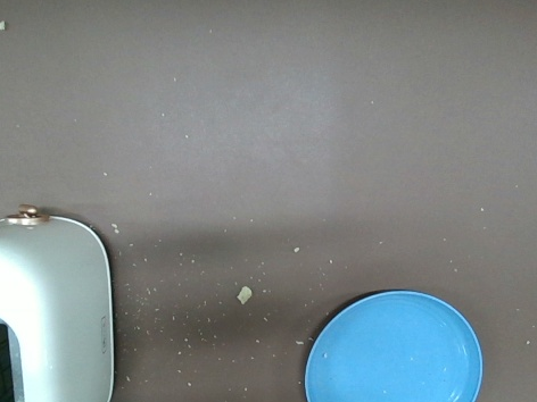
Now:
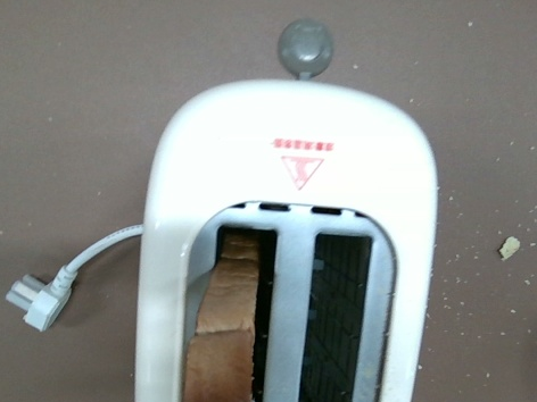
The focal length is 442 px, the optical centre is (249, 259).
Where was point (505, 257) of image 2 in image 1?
[243, 301]
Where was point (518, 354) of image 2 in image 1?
[267, 373]
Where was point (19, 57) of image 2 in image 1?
out of view
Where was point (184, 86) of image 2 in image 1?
out of view
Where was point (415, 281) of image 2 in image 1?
[32, 349]
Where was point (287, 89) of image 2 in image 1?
out of view
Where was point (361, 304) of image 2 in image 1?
[9, 362]
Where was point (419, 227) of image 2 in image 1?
[27, 319]
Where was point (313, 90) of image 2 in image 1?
out of view
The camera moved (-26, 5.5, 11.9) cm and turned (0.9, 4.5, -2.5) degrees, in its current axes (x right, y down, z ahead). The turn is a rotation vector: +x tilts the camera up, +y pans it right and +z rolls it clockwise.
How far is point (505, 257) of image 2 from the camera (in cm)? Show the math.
Same point in image 1: (243, 301)
Lens distortion: small
With the camera's turn undone = (243, 301) rotated by (-0.9, -4.5, 2.5) degrees = (206, 307)
Parallax in x = 206 - 505 = -299 px
Pixels from centre = 206 - 249 = -43 px
Depth = (focal length · move right - pixels from centre · move ahead) / parallax = (442 · (-26) - (-43) · 11.9) / (-299) = (-11492 - (-511.7)) / (-299) = -10980.3 / (-299) = 36.7 cm
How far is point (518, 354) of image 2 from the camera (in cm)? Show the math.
Same point in image 1: (267, 373)
Lens distortion: small
With the camera's turn undone = (267, 373) rotated by (-0.9, -4.5, 2.5) degrees = (227, 380)
Parallax in x = 227 - 518 = -291 px
Pixels from centre = 227 - 249 = -22 px
Depth = (focal length · move right - pixels from centre · move ahead) / parallax = (442 · (-26) - (-22) · 11.9) / (-291) = (-11492 - (-261.8)) / (-291) = -11230.2 / (-291) = 38.6 cm
